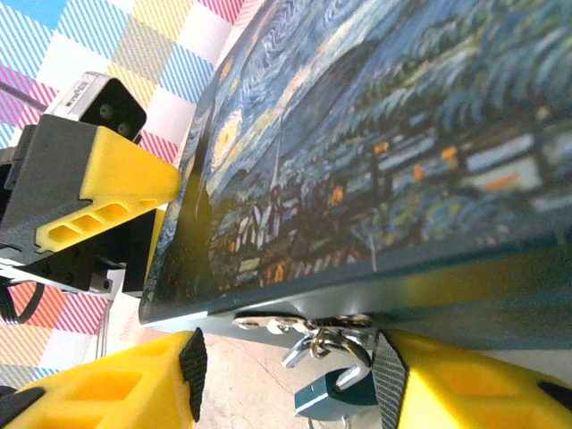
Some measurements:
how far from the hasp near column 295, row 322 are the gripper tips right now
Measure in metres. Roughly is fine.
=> 0.01 m away.
